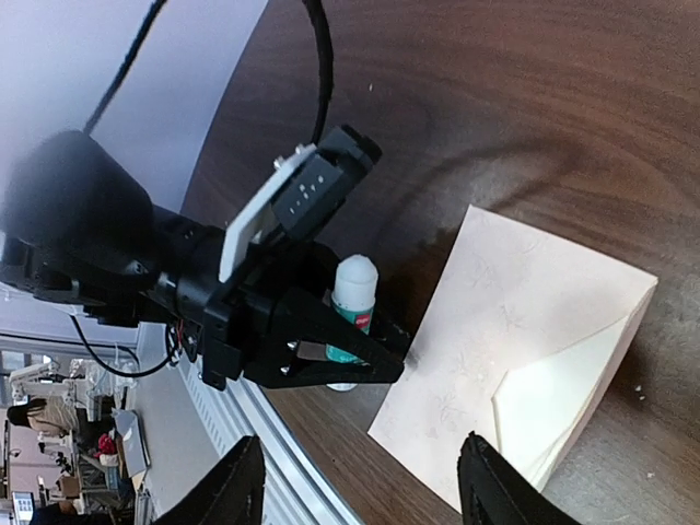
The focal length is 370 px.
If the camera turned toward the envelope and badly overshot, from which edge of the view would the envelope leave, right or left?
Left.
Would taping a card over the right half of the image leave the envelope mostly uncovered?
No.
